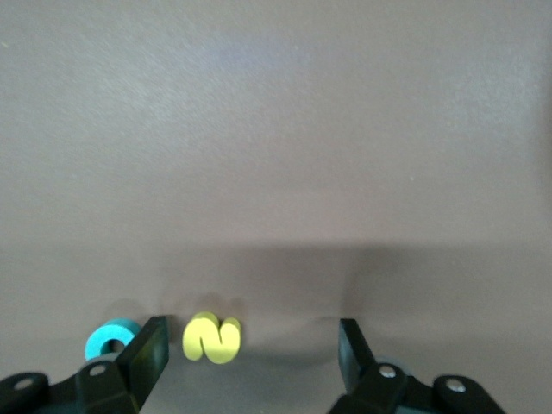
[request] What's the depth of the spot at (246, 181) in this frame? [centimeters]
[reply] The camera is 14.8 cm from the spot at (246, 181).
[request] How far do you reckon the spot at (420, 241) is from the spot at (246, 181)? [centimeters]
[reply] approx 8.3 cm
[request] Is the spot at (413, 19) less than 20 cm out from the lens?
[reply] yep
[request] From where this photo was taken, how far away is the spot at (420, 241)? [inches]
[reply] Its depth is about 6.0 in.
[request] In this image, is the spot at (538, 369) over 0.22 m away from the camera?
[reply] nope
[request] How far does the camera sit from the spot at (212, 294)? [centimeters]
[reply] Approximately 15.1 cm.
